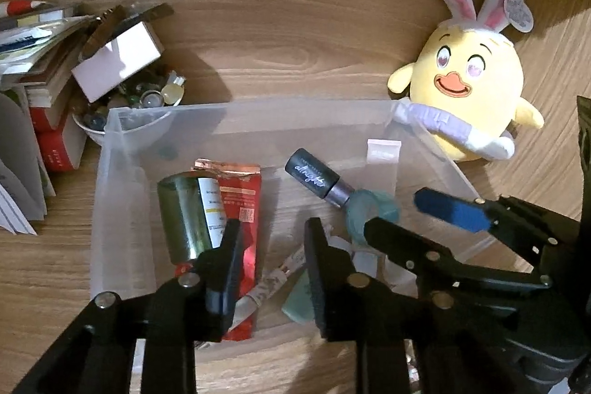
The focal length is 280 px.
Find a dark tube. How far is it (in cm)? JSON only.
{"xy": [316, 178], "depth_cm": 23.2}
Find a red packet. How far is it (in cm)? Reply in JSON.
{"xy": [242, 199], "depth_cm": 20.0}
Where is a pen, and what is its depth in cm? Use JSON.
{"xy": [272, 284], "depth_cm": 16.7}
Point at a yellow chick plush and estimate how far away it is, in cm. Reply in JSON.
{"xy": [469, 94], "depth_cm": 25.2}
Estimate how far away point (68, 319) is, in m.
0.130
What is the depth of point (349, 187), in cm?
23.1
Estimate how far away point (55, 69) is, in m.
0.157
